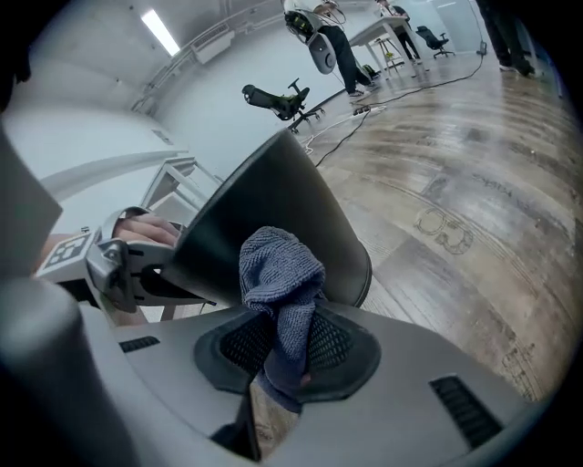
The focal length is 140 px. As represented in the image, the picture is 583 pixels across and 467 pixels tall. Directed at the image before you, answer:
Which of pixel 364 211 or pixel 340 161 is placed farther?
pixel 340 161

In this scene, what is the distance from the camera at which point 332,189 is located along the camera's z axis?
1.456 ft

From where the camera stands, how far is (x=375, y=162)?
379 mm

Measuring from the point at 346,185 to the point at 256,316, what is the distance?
1.429ft

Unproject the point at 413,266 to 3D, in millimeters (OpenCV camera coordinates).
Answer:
(201, 58, 176)

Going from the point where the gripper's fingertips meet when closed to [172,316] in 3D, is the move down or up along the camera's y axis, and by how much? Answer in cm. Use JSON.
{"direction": "down", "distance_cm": 58.4}

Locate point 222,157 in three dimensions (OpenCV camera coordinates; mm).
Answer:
(-1660, -1833, 2992)

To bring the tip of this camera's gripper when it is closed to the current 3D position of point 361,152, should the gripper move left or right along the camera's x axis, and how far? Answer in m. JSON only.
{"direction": "right", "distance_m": 0.290}

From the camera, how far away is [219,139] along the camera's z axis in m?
2.725

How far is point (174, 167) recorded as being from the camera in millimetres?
995

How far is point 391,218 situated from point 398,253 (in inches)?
3.22

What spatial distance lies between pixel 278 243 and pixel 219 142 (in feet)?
12.520

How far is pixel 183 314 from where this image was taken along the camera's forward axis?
653 mm

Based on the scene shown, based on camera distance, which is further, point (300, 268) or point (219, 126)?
point (219, 126)

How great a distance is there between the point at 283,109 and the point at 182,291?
2408mm

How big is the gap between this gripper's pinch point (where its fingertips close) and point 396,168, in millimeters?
433

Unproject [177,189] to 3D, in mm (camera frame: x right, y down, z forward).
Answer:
(-1582, -590, 1581)

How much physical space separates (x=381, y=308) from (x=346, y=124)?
42.76 inches

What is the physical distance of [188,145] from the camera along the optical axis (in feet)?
8.408

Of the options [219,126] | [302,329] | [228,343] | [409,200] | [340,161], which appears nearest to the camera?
[228,343]

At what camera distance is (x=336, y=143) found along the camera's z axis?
2.185ft

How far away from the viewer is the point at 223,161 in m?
3.057

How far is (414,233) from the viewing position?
0.662 feet

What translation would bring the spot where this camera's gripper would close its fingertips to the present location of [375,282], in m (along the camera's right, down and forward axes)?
(0.154, 0.034, 0.098)

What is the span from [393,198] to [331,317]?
1.048 ft

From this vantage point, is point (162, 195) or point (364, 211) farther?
point (162, 195)

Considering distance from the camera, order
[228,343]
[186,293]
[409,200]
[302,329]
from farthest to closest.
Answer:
[409,200]
[186,293]
[302,329]
[228,343]
